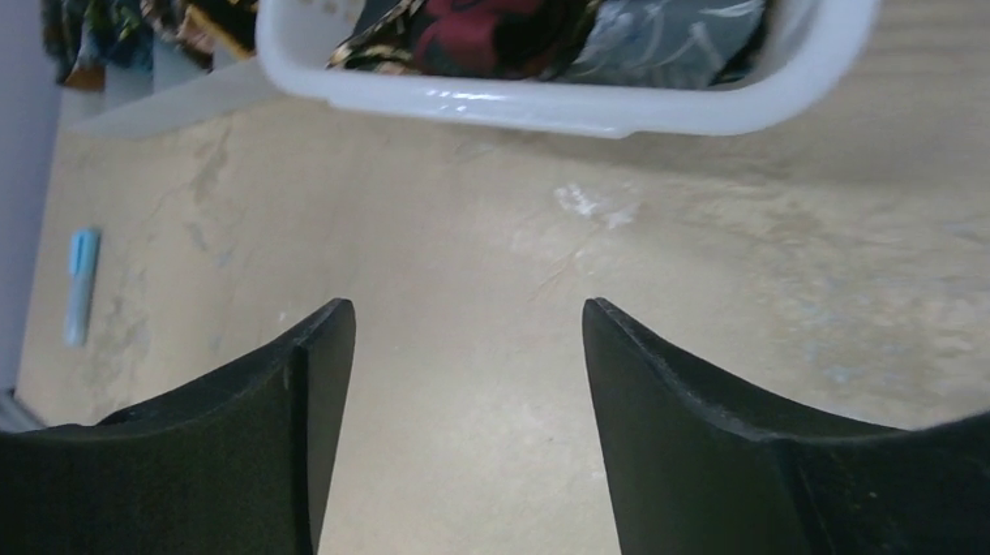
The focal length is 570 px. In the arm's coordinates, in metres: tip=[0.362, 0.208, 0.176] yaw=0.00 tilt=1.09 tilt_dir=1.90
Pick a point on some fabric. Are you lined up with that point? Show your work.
Fabric: pixel (668, 37)
Where the gripper would land, going straight down: (640, 307)
Offset right in the picture: about 0.033 m
Offset up in the picture: about 0.108 m
Picture right, in the arm's axes = (cos(yaw), sin(yaw)) = (cos(0.00), sin(0.00)) = (1.000, 0.000)
Picture up, in the arm's axes = (-sin(yaw), cos(yaw)) = (0.000, 1.000)
Move = offset right * picture right + offset up * picture up = 0.033 * (1.000, 0.000) + 0.108 * (0.000, 1.000) = (0.033, 0.108) m
Target = tip + move = (0.362, 0.208) + (0.033, 0.108) = (0.395, 0.316) m
Distance to move = sqrt(0.033^2 + 0.108^2) = 0.113 m
Lined up (within 0.02 m)? 0.113 >= 0.02, so no
